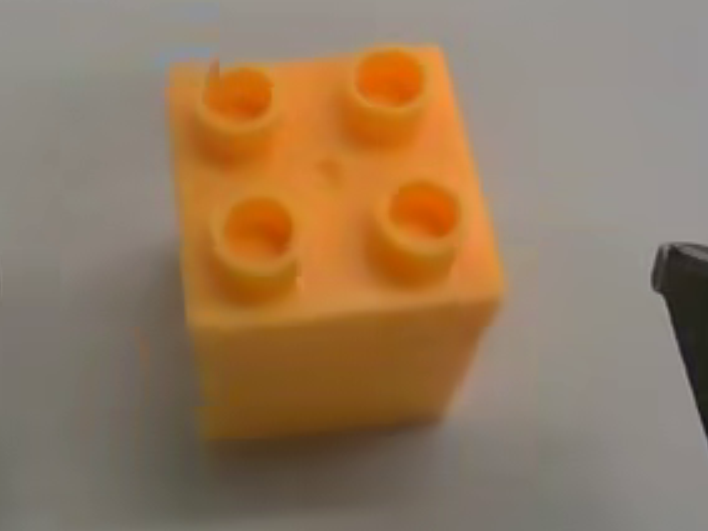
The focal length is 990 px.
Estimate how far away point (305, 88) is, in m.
0.11
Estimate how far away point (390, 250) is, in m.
0.10
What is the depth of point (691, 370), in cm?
9.1
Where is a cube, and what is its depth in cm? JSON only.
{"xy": [337, 245], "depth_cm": 9.9}
